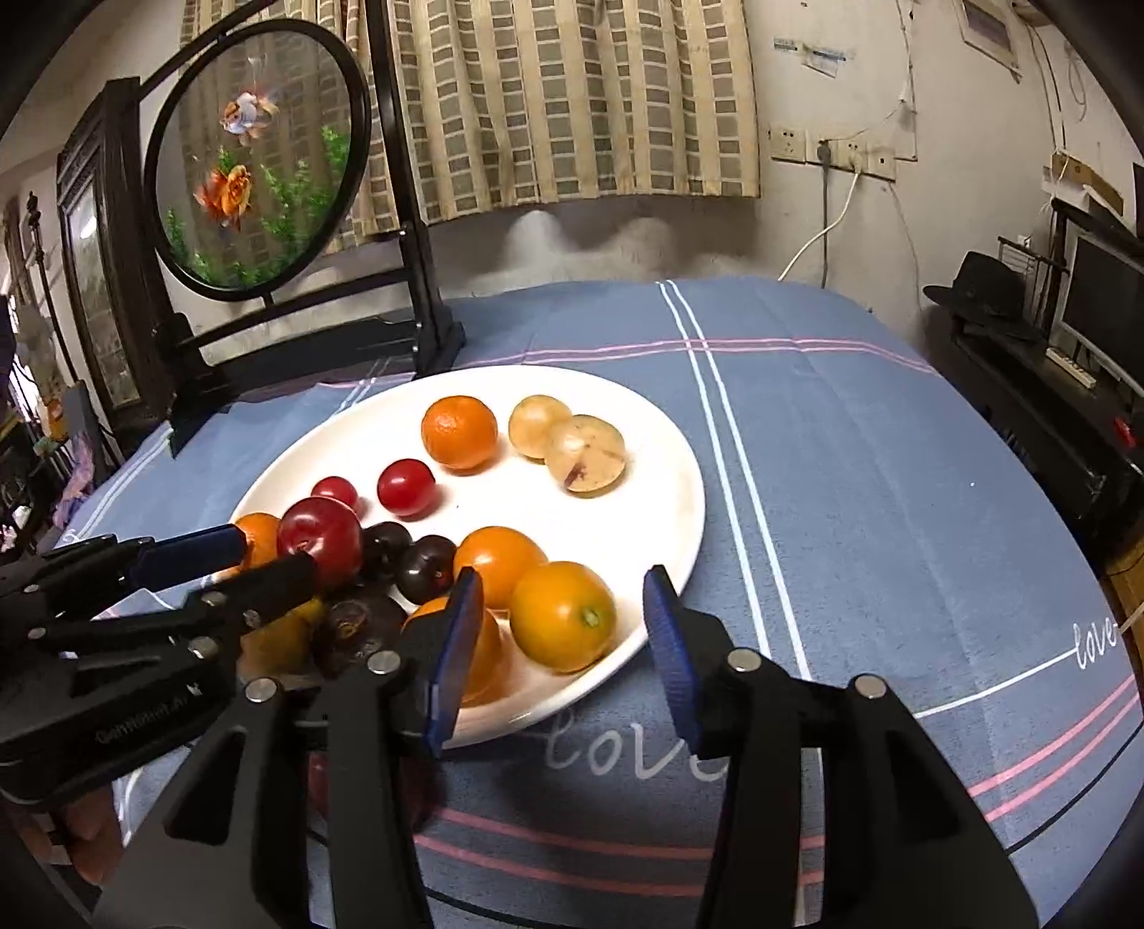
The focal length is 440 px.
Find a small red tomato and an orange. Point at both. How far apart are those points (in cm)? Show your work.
Small red tomato: pixel (407, 485), depth ≈ 21.5 cm
Orange: pixel (458, 427), depth ≈ 23.7 cm
Offset across the image ≈ 3.8 cm
Depth offset = 23.7 - 21.5 = 2.2 cm
Distance = √(offset across the image² + depth offset²) = √(3.8² + 2.2²) = 4.4 cm
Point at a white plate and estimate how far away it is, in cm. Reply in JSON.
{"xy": [649, 520], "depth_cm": 19.3}
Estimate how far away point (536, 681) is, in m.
0.140
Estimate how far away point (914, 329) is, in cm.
85.2
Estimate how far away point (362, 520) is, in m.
0.231
